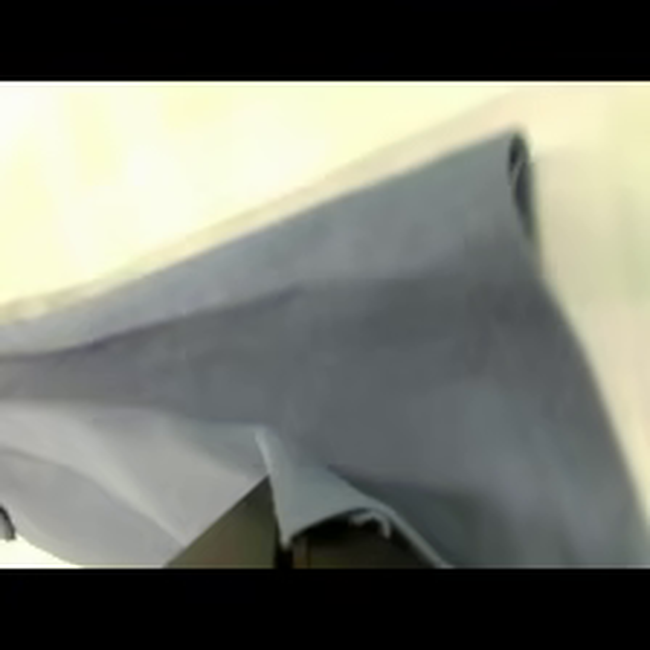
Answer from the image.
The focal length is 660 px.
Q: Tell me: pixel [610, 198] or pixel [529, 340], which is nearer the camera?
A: Pixel [610, 198].
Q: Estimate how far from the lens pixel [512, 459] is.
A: 189 mm.
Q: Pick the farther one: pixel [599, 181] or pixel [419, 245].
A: Pixel [419, 245].
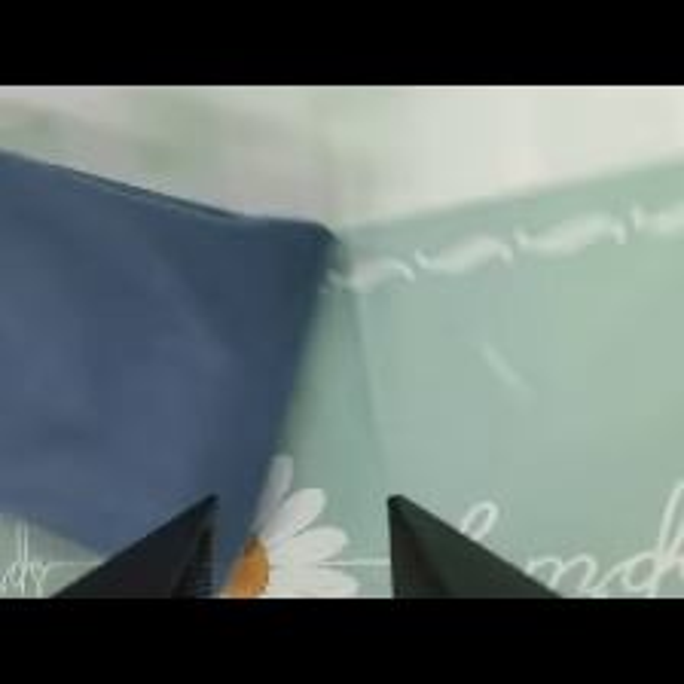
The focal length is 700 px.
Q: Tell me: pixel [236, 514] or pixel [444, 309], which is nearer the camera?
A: Pixel [444, 309].
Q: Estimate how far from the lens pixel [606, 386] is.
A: 241 mm.
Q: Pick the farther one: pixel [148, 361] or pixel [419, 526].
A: Pixel [148, 361].
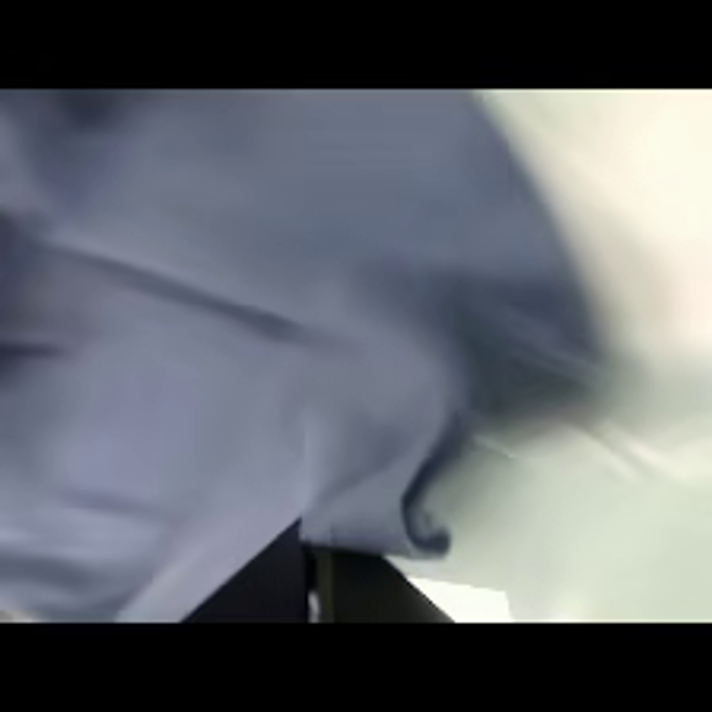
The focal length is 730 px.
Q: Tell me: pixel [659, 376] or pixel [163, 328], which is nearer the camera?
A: Pixel [659, 376].
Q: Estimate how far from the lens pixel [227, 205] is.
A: 192 mm.
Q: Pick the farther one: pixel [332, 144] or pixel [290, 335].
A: Pixel [290, 335].
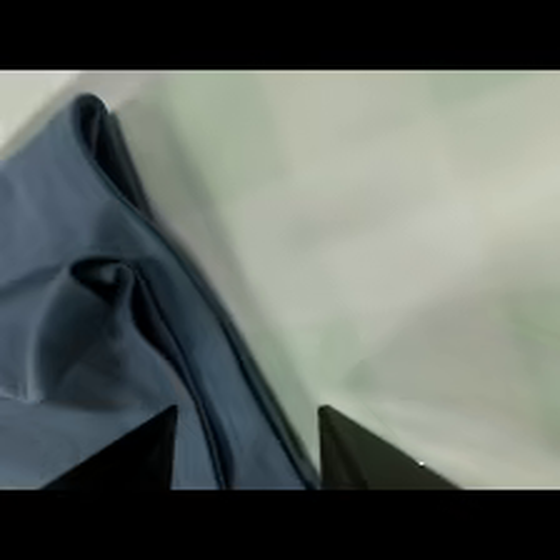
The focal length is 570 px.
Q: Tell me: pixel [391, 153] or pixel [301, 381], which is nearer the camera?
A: Pixel [391, 153].
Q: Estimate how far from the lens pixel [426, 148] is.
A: 136 mm.
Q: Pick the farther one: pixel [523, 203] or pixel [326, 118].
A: Pixel [326, 118].
